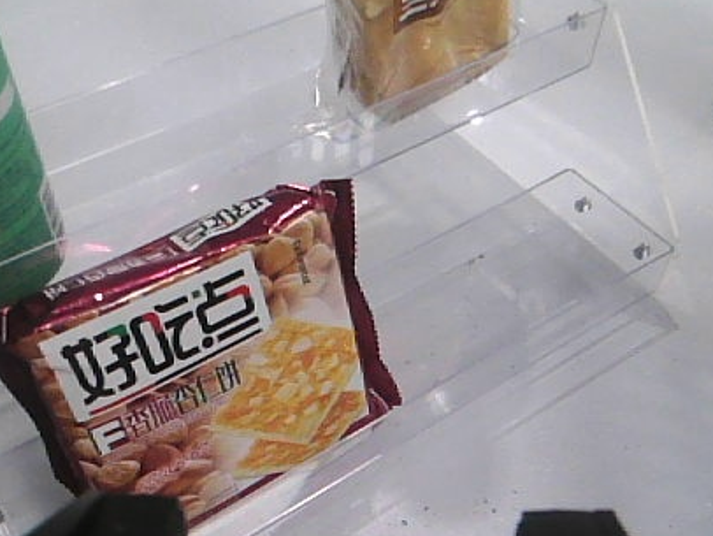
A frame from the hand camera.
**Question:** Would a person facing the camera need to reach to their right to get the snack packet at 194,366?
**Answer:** yes

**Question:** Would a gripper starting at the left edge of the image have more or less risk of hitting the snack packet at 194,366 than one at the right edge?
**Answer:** more

